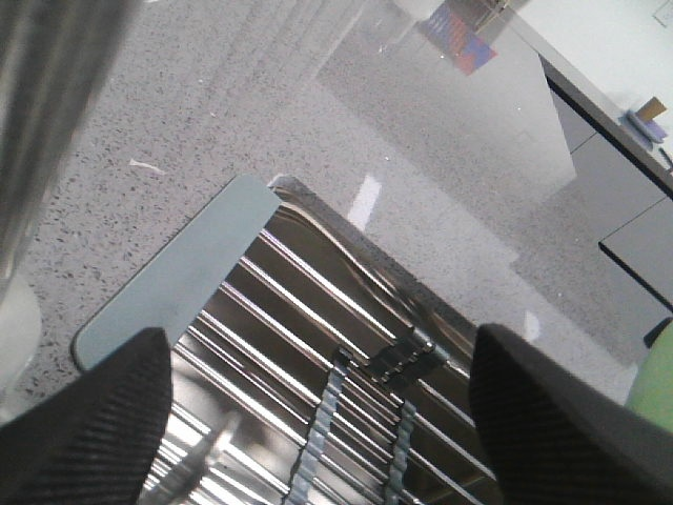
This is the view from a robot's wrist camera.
The distance between the lens and the point at (253, 302) is 38 centimeters.
The distance between the lens and the drying rack at (314, 346) is 41 centimeters.
The distance between the lens and the point at (79, 460) is 7 centimeters.
The distance between the lens and the point at (97, 123) is 32 centimeters.
The distance between the lens and the point at (229, 127) is 41 centimeters.
The distance between the lens and the point at (544, 425) is 9 centimeters.
The point at (519, 380) sits 9 centimeters from the camera.
The camera sees the point at (235, 222) at a depth of 34 centimeters.
